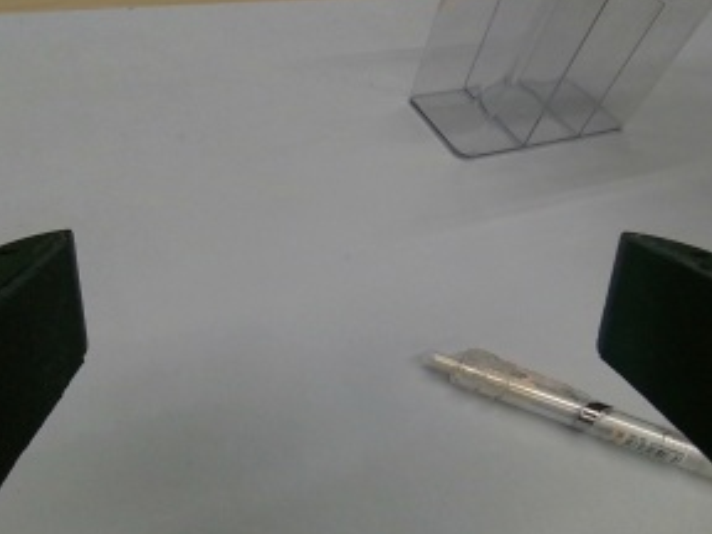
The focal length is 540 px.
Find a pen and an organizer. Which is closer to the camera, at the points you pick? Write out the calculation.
Pen: at (478, 372), depth ≈ 20.1 cm
Organizer: at (567, 23), depth ≈ 24.5 cm
Compare the depths: 20.1 < 24.5
Closer to the camera: pen
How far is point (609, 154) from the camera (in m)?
0.312
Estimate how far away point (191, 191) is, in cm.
24.4
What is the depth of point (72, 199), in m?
0.231
